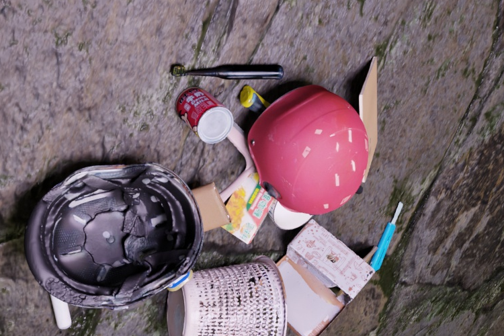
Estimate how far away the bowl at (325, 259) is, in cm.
142.0
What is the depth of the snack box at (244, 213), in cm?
120.0
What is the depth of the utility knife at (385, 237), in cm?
155.1
